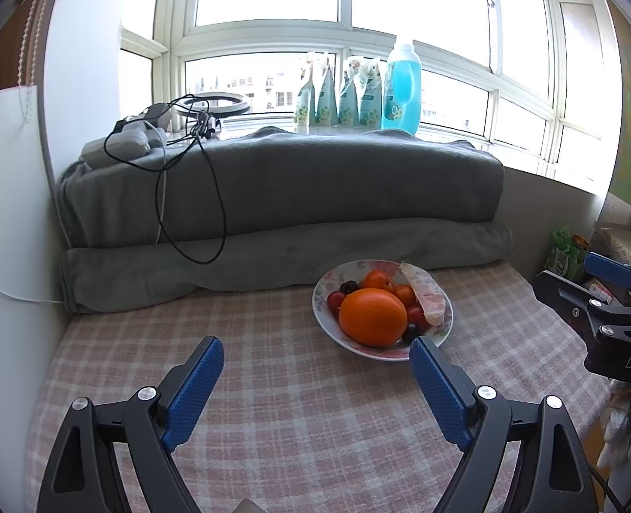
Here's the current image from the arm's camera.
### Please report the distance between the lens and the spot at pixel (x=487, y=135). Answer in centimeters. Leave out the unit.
115.5

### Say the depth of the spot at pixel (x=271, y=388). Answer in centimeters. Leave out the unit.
24.8

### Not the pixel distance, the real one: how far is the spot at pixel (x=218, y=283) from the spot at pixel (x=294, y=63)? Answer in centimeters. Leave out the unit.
99.3

